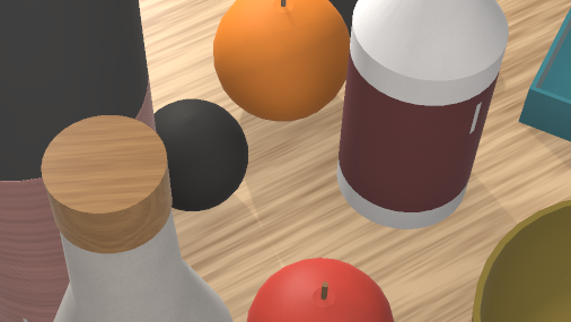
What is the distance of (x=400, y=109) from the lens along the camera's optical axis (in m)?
0.435

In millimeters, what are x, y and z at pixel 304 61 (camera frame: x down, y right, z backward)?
(-50, 9, -498)

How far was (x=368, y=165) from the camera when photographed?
476 millimetres

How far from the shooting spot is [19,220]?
343mm

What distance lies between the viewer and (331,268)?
421 mm

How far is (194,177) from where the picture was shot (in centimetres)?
46.9

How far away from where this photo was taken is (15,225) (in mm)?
345

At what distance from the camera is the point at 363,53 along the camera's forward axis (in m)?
0.429

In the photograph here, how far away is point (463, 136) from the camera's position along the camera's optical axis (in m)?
0.454

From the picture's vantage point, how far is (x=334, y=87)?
518mm
